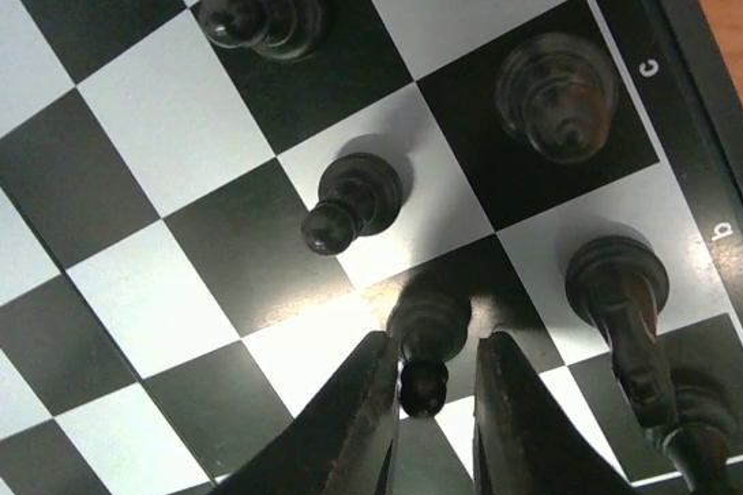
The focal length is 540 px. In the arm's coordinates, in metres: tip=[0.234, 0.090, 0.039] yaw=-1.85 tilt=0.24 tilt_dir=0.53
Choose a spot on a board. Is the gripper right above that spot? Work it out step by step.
Board: pixel (173, 325)
Where the gripper would land: (442, 363)
Offset right in the image ≈ -0.065 m
Offset up in the image ≈ -0.008 m, ignoring height (the point only appears above the landing spot because of the viewpoint)
Image right, in the arm's axes = (cos(yaw), sin(yaw)) = (cos(-1.85), sin(-1.85)) = (-0.276, -0.961)
Image up, in the arm's axes = (-sin(yaw), cos(yaw)) = (0.961, -0.276)
Move = offset right · image right + offset up · image up = -0.065 · (-0.276, -0.961) + (-0.008) · (0.961, -0.276) = (0.010, 0.065) m
Goal = tip + move = (0.234, 0.090) + (0.010, 0.065) = (0.244, 0.155) m
Distance to move = √(0.010² + 0.065²) = 0.066 m
Lined up (within 0.02 m)? 0.066 ≥ 0.02, so no
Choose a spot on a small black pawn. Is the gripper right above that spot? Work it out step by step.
Small black pawn: pixel (274, 17)
Where the gripper would land: (442, 363)
Offset right in the image ≈ -0.028 m
Offset up in the image ≈ 0.060 m
Image right, in the arm's axes = (cos(yaw), sin(yaw)) = (cos(-1.85), sin(-1.85)) = (-0.276, -0.961)
Image up, in the arm's axes = (-sin(yaw), cos(yaw)) = (0.961, -0.276)
Move = offset right · image right + offset up · image up = -0.028 · (-0.276, -0.961) + 0.060 · (0.961, -0.276) = (0.065, 0.010) m
Goal = tip + move = (0.234, 0.090) + (0.065, 0.010) = (0.299, 0.100) m
Distance to move = √(0.065² + 0.010²) = 0.066 m
Lined up (within 0.02 m)? 0.066 ≥ 0.02, so no
